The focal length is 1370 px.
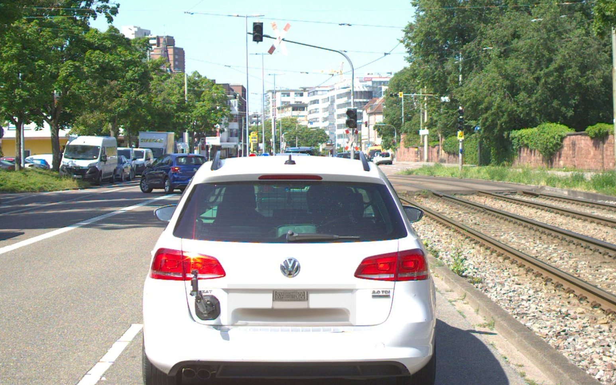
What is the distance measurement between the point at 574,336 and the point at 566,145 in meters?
66.4

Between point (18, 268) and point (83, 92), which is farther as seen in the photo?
point (83, 92)

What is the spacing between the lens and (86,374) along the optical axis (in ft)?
29.8

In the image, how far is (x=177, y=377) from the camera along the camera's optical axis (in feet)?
23.2

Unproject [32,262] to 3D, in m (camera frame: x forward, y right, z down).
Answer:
(18.01, -3.61, 0.91)

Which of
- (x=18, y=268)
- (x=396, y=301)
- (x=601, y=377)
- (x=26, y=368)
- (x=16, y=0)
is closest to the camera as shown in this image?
(x=396, y=301)

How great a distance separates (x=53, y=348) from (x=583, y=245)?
13068mm

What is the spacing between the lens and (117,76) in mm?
79029

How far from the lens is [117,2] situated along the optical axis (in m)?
76.7

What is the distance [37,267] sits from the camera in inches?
677

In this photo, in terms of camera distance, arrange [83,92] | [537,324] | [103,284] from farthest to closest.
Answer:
[83,92], [103,284], [537,324]

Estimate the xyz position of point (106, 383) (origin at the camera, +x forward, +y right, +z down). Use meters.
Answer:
(8.74, -1.28, 1.21)

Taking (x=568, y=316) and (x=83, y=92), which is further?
(x=83, y=92)

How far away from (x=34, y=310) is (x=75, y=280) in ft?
9.40

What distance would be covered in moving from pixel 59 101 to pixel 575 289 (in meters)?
59.8

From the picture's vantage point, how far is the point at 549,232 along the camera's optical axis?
2465 cm

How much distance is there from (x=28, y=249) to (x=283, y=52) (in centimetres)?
3332

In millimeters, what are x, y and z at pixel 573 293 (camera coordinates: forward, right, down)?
(14629, 2842, 1071)

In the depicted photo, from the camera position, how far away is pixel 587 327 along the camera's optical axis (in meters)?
11.4

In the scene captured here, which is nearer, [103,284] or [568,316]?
[568,316]

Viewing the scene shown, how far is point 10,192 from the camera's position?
2438 cm

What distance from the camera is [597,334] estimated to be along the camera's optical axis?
432 inches

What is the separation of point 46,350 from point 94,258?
8.69 meters
